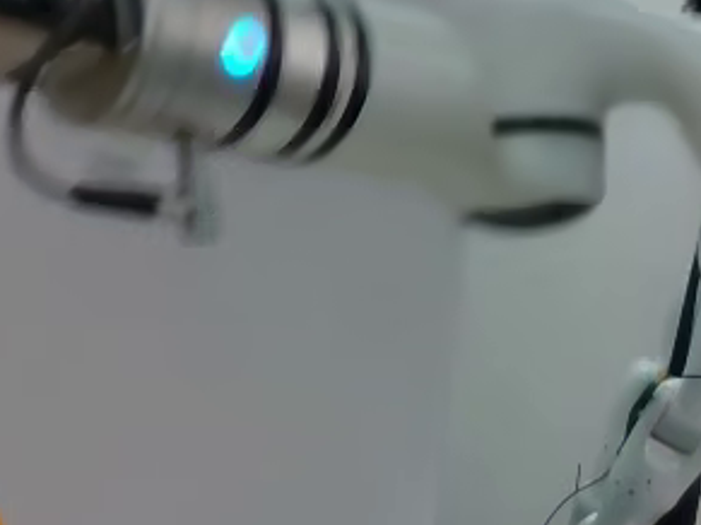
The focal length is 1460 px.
Q1. Does point 507,415 appear closer to the camera than point 434,307 in this picture?
(a) Yes
(b) No
A1. (b) No

Q2. what is distance of point 326,410 to the camera
(a) 483 mm
(b) 819 mm
A2. (b) 819 mm

Q3. Please tell me the depth of point 350,352 as seen from the camera.
(a) 819 mm
(b) 446 mm
A3. (a) 819 mm

